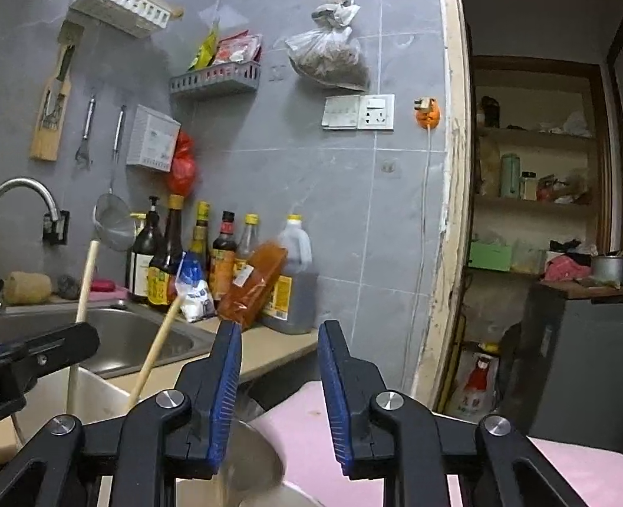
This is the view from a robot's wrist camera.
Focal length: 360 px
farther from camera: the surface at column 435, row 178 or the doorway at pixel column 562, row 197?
the doorway at pixel column 562, row 197
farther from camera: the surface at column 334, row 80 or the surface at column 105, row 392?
the surface at column 334, row 80
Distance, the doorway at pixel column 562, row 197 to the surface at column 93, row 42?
215.5 cm
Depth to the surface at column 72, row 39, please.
61.1 cm
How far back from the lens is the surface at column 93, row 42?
66.3 cm
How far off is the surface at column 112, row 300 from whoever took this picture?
76.3 cm
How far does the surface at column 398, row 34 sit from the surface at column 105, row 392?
88.6 cm
